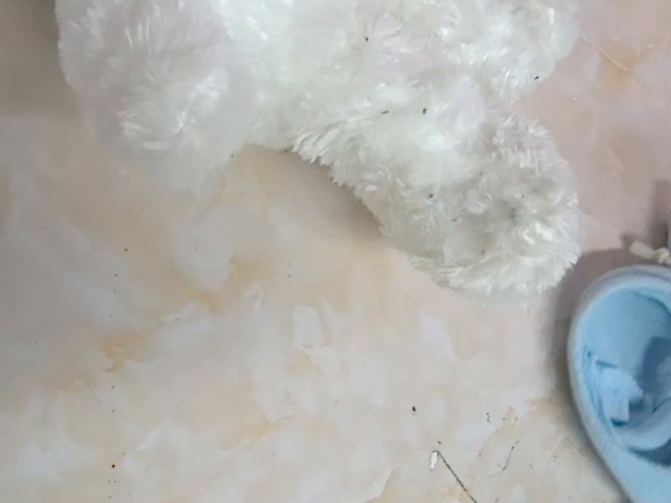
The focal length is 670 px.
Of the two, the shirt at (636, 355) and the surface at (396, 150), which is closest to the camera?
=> The surface at (396, 150).
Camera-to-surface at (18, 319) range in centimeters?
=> 22.3 cm.
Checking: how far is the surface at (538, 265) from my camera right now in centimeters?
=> 23.1 cm.
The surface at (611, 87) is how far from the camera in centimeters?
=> 42.6 cm.
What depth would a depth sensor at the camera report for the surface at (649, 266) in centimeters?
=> 36.4 cm.
